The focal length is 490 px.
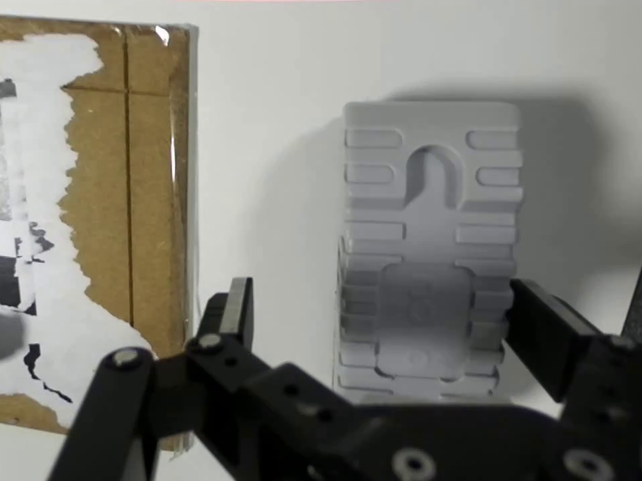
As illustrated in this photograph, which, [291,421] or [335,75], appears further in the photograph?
[335,75]

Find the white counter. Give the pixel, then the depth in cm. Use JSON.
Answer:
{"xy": [268, 60], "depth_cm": 19.1}

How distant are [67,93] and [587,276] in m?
0.228

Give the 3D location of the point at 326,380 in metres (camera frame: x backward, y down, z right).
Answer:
(-0.230, 0.066, 0.002)

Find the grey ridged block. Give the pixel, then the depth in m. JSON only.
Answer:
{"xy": [429, 234], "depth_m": 0.148}

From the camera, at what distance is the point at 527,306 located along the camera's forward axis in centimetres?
15.2

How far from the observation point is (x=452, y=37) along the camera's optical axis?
182mm

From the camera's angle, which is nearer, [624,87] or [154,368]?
[154,368]

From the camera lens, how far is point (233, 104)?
19.7 centimetres

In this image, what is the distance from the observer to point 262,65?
0.191 meters

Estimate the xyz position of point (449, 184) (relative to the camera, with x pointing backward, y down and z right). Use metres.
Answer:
(-0.147, -0.017, 0.038)

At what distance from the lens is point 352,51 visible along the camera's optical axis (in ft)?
0.613

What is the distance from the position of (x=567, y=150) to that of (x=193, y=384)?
0.529 feet

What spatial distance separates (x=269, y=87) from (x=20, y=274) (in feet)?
0.489

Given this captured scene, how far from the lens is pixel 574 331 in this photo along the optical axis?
13.3 cm

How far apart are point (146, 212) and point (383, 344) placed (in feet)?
0.393

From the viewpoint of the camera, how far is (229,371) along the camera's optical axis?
0.106 m

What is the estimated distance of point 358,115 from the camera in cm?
15.2
